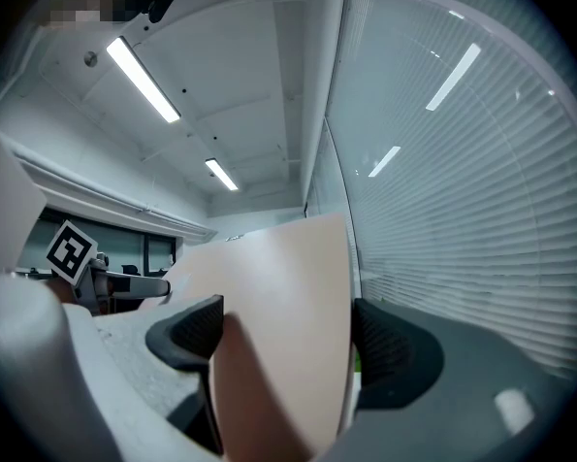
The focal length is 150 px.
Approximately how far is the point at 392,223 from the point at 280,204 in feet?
13.367

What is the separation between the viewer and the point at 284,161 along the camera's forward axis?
302.7 centimetres

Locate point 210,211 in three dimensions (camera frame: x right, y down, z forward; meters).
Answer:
(-2.648, -0.673, 4.626)

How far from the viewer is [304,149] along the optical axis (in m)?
2.738

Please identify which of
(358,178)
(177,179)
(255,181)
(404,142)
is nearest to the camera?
(404,142)

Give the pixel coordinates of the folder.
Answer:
(286, 338)

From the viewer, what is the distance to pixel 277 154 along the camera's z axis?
3298mm

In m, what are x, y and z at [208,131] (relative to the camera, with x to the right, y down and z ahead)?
(-1.524, -1.882, 2.239)

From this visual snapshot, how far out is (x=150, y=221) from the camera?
235.3 centimetres

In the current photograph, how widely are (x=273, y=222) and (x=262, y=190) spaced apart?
3.801ft

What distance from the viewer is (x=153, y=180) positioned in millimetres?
2397

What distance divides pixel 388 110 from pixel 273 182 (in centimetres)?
444.3

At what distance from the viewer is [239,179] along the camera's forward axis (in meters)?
4.157

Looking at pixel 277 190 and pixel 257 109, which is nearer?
pixel 257 109

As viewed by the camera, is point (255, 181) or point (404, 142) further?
point (255, 181)

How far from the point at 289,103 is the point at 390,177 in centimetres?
246.5

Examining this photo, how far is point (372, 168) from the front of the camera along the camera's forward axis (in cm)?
65.5

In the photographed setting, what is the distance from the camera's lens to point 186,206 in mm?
3584
